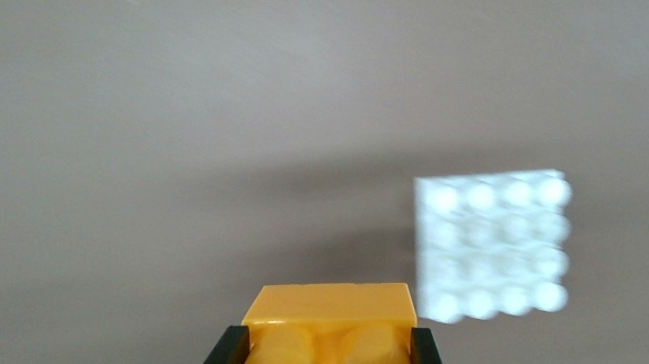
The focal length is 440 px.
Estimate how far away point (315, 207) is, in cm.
37.0
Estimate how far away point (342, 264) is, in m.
0.383
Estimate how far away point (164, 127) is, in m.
0.342
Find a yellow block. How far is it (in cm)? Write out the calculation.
Pixel: (324, 339)
Endpoints: (249, 354), (408, 352)
Size in pixels = √((408 − 249)² + (354 − 352)²) = 159 px
Physical size ≈ 5.2 cm
Depth = focal length × physical size / size in pixels = 440 × 5.2 / 159 = 14.4 cm
